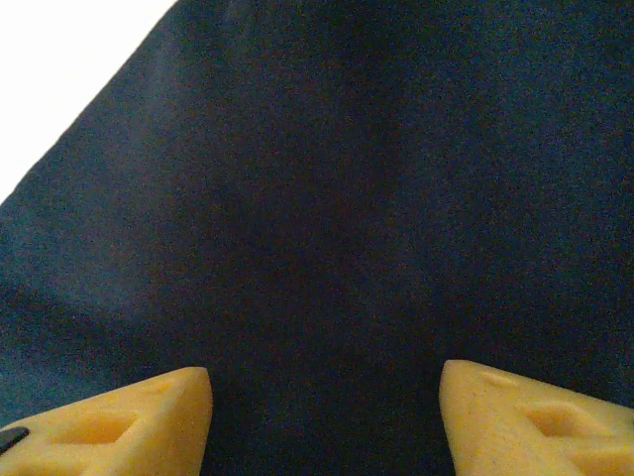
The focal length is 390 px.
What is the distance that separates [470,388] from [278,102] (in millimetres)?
90

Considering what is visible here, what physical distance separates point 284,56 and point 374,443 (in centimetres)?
10.9

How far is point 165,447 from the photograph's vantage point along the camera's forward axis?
0.225ft

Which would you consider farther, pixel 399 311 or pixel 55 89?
pixel 55 89

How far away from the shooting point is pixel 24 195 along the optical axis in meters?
0.129

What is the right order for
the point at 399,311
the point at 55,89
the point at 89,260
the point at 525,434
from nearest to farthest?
1. the point at 525,434
2. the point at 399,311
3. the point at 89,260
4. the point at 55,89

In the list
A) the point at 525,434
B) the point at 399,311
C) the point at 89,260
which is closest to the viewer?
the point at 525,434

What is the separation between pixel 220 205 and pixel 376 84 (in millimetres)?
56

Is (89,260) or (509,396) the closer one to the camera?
(509,396)

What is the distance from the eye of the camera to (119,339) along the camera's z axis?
0.108 meters

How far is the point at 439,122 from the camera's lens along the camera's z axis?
0.104 metres

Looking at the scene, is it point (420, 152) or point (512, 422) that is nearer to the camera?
point (512, 422)

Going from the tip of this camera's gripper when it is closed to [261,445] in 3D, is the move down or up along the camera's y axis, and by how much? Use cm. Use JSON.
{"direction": "down", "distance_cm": 2.2}

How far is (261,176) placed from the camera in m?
0.112

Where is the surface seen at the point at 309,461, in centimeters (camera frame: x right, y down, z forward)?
(-0.2, 5.4, 9.5)

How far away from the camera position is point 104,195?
12.4cm

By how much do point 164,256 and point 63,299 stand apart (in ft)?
0.111

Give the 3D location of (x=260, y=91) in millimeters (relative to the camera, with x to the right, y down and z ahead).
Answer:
(-17, -46, 118)

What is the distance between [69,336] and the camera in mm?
111

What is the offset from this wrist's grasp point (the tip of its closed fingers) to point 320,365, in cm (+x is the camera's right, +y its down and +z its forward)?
(-0.1, -0.4, 0.3)

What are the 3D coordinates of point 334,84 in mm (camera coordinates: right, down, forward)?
(5, -45, 111)

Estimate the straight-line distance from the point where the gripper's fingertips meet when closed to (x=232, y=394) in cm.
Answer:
3.3

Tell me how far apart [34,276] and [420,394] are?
11.7cm

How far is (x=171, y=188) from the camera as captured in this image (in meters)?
0.119

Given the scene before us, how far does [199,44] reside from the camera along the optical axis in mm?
130

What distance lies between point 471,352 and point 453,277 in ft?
0.060

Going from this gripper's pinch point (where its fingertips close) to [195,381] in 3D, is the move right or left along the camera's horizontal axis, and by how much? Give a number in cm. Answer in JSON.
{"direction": "left", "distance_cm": 2.9}
